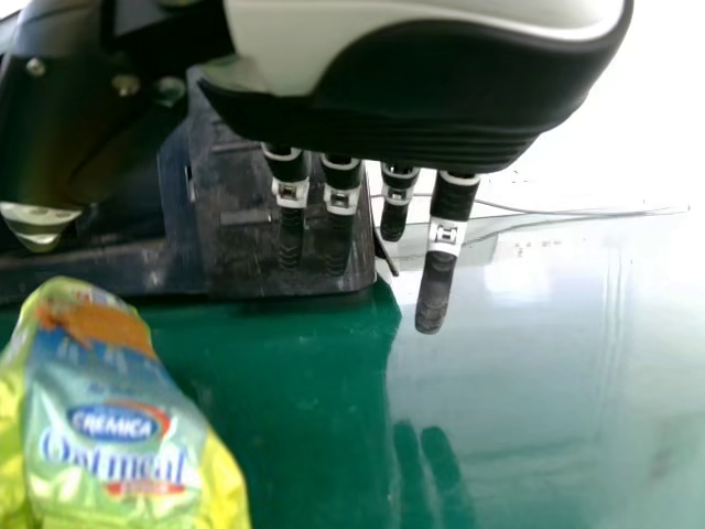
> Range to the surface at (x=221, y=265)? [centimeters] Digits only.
23.8
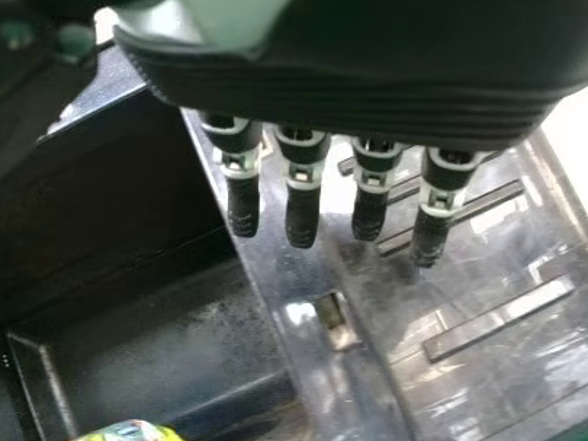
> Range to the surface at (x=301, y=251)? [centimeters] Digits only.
23.1
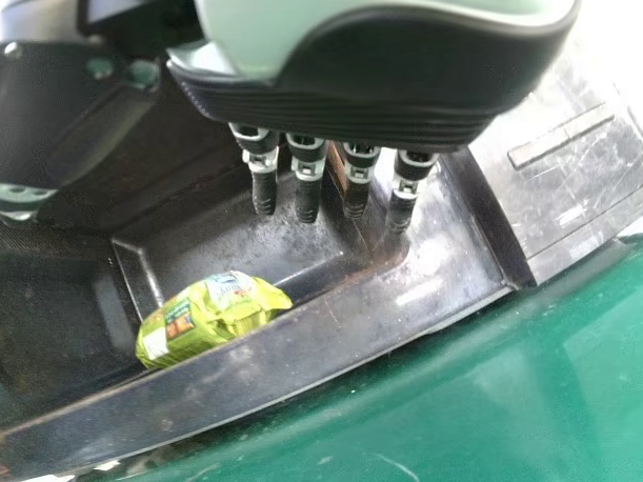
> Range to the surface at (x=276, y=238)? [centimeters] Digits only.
49.5
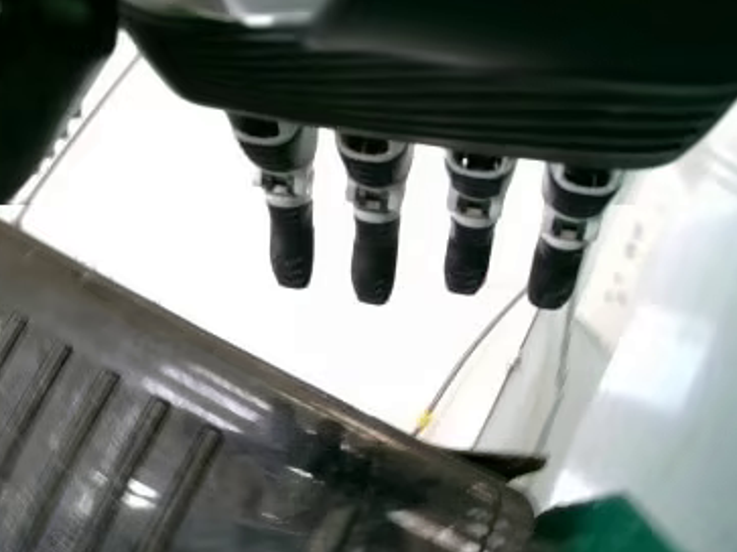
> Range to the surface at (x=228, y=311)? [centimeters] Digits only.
78.5
